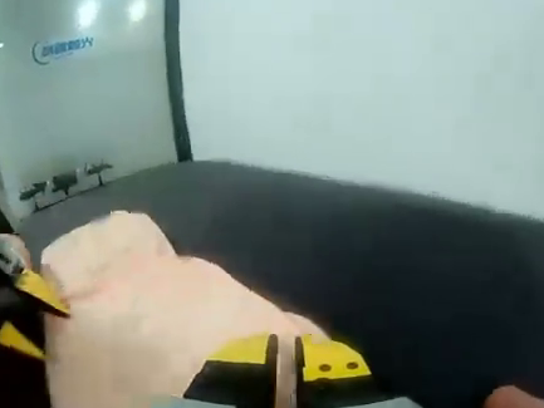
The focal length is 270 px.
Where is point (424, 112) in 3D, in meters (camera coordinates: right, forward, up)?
(0.260, 0.387, 0.163)

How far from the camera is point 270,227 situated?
1.180ft

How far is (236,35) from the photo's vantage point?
647 mm

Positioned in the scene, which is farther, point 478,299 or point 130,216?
point 130,216

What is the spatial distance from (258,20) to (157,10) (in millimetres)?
577

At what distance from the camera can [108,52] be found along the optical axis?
0.73m

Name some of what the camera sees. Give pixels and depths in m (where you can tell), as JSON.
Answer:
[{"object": "table", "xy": [442, 276], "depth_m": 0.209}, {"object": "towel", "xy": [153, 314]}]

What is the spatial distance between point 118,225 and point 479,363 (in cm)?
39.1

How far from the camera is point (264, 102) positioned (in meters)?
0.66

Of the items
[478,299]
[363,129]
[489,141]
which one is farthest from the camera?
[363,129]

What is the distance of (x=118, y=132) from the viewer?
858mm

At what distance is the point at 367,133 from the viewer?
1.592ft

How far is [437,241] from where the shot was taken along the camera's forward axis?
0.27 meters

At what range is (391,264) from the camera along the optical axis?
0.803 feet

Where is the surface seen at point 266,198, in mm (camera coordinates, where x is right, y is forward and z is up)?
(-9, 478, 9)

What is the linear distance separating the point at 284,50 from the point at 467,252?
560 mm

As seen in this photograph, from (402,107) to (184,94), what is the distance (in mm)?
833

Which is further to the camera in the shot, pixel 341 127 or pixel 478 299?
pixel 341 127
